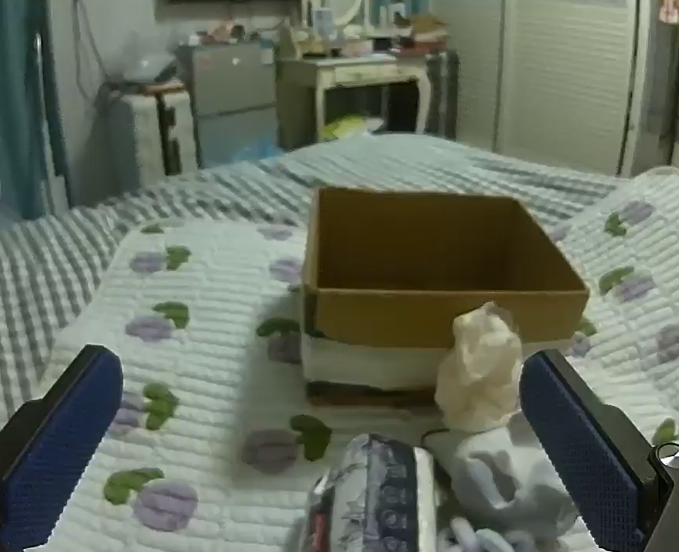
| the open cardboard box seen at (442, 272) camera range (meters) | 0.51 |
| 3D dist the open cardboard box seen at (442, 272) to the cream crumpled cloth seen at (481, 369) (meters) | 0.22 |
| more distant: the spot at (490, 110) or the cream crumpled cloth seen at (481, 369) | spot at (490, 110) |
| farther item, the spot at (387, 308) vs the spot at (253, 16) | spot at (253, 16) |
| the spot at (663, 107) camera distance (meters) | 2.27 |
| the spot at (663, 107)–the spot at (63, 100) distance (meters) | 3.22 |
| range to the spot at (543, 189) (meters) | 0.68 |
